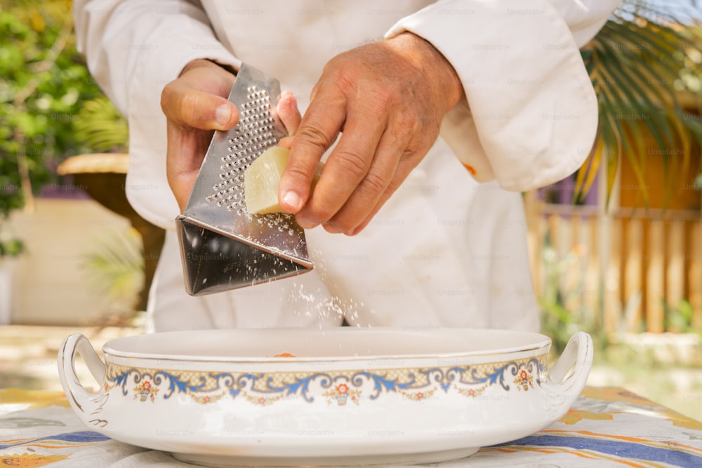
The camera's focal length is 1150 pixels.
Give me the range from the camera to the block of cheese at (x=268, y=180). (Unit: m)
Roughly 0.767 m.
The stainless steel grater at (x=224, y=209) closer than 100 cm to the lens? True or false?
True.
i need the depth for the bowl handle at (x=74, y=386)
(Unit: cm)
Roughly 71.7 cm.
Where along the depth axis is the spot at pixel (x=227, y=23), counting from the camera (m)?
Roughly 0.987 m.
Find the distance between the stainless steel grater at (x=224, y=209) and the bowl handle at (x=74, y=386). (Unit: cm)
Roughly 14.8 cm.
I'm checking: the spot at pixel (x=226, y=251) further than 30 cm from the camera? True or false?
True.
